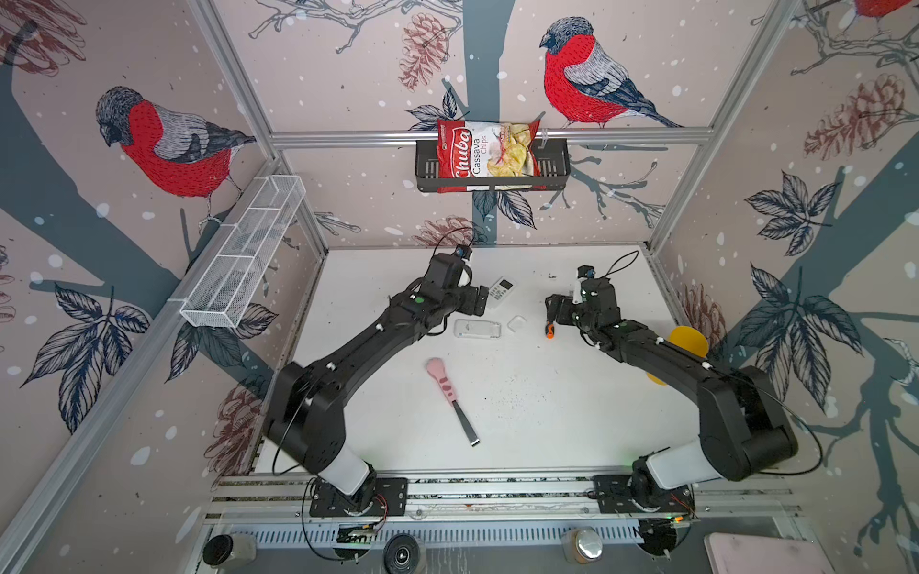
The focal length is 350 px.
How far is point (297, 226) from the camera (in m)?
1.143
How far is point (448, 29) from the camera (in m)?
0.796
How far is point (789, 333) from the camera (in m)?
0.738
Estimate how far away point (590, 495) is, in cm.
74.7
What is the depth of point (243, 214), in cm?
81.1
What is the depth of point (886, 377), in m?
0.566
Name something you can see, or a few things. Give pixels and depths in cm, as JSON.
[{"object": "white remote grey buttons", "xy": [464, 328], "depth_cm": 100.6}, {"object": "white wire mesh shelf", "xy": [241, 248], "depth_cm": 80.3}, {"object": "red cassava chips bag", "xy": [471, 155], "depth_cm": 88.7}, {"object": "pink handled scraper", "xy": [435, 366], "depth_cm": 93.0}, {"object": "silver round cap", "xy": [581, 545], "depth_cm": 60.3}, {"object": "black round speaker", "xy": [402, 551], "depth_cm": 59.4}]
